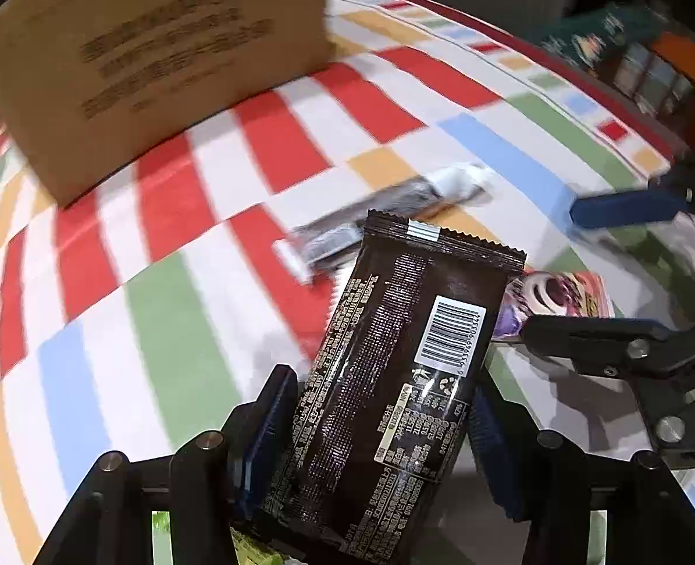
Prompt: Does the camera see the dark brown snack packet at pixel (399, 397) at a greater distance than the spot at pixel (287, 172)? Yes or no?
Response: No.

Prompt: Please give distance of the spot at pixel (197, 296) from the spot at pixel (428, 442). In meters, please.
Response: Roughly 0.114 meters.

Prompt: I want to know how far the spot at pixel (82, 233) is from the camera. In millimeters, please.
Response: Roughly 176 millimeters.

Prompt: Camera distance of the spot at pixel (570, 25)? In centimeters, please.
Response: Roughly 40.2 centimeters.

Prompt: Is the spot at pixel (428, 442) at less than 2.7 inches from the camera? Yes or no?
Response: No.

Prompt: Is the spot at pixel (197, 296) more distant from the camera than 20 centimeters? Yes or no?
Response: No.

